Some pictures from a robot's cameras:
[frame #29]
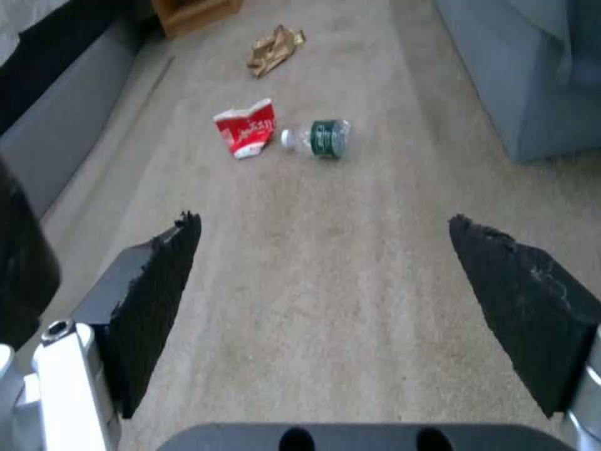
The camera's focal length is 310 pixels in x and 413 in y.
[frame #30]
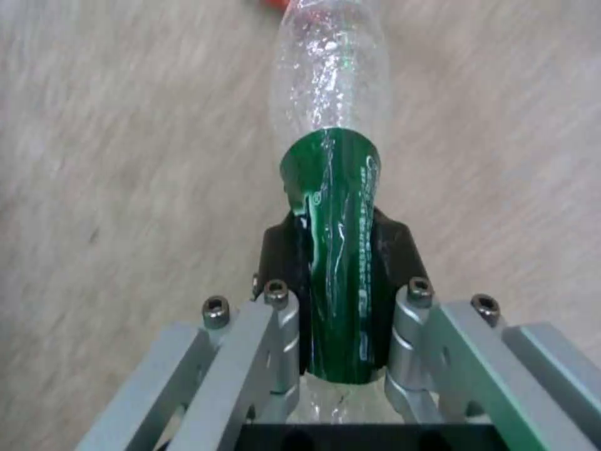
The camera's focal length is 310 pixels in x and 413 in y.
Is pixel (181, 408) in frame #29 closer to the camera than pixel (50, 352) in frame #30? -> nope
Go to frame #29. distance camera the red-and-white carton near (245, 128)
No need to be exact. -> ~77 centimetres
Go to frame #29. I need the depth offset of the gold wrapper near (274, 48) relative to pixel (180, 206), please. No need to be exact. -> ~25 centimetres
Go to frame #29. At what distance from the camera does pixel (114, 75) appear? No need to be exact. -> ~133 centimetres
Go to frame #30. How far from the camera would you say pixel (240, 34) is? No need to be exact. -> ~20 centimetres
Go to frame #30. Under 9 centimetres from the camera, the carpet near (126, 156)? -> nope
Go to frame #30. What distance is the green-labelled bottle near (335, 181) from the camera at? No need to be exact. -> ~11 centimetres
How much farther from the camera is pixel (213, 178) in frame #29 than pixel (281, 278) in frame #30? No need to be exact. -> 68 centimetres
